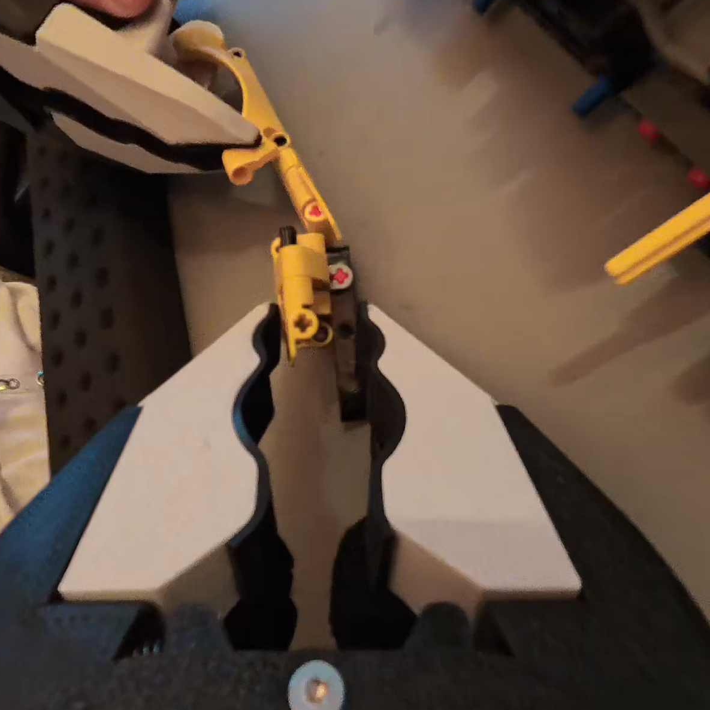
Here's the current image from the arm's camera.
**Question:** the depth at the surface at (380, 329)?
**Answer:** 12.0 cm

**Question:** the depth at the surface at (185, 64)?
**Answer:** 17.8 cm

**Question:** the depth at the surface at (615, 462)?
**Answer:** 11.4 cm

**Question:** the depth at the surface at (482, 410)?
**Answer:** 9.5 cm

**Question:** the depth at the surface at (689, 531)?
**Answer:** 10.5 cm

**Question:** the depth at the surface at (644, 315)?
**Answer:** 11.5 cm

